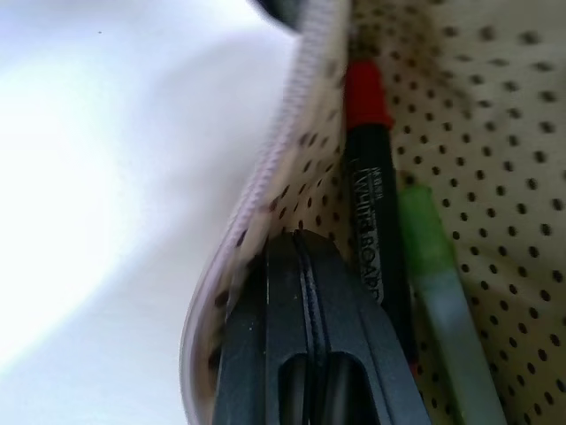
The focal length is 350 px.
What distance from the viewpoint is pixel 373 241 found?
0.369 feet

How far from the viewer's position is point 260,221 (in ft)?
0.23

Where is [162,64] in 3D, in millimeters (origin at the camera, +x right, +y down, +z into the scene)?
(-61, -78, 182)

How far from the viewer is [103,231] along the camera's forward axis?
15.2 cm

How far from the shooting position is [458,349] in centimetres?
11.4

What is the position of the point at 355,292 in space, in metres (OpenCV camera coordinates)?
(0.015, 0.015, 0.067)

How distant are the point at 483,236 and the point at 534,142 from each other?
3.3 cm

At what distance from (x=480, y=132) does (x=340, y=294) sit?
8.1 centimetres

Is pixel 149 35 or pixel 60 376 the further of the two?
pixel 149 35

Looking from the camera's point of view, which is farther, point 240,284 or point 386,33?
point 386,33

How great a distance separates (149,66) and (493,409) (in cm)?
20.6

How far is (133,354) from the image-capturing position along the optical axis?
142 mm

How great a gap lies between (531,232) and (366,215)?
49mm

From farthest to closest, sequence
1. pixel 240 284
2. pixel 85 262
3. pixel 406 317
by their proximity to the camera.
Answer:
pixel 85 262, pixel 406 317, pixel 240 284

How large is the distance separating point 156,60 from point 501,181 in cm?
16.9

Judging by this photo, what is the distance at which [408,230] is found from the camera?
121mm

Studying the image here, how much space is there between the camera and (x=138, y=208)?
0.521 ft

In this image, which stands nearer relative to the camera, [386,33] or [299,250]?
[299,250]

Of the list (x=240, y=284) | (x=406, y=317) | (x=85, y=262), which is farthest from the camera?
(x=85, y=262)

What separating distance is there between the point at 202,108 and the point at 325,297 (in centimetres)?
14.4

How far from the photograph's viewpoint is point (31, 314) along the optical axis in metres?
0.14

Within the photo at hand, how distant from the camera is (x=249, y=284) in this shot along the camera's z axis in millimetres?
71

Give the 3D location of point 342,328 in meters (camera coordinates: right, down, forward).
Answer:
(0.011, 0.020, 0.061)
